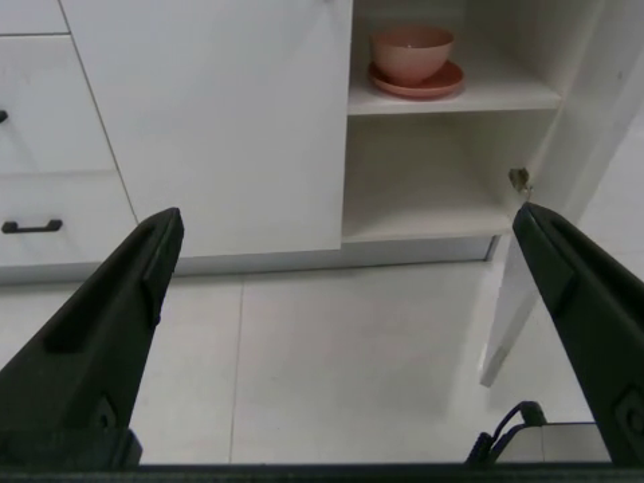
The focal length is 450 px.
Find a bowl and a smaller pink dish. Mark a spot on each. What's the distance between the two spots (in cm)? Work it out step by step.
Bowl: pixel (409, 58), depth ≈ 71.7 cm
Smaller pink dish: pixel (443, 85), depth ≈ 74.9 cm
Offset across the image ≈ 7.1 cm
Depth offset = 74.9 − 71.7 = 3.2 cm
Distance = √(offset across the image² + depth offset²) = √(7.1² + 3.2²) = 7.8 cm
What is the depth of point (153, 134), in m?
0.703
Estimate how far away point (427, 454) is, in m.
0.714
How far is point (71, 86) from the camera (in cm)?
64.4
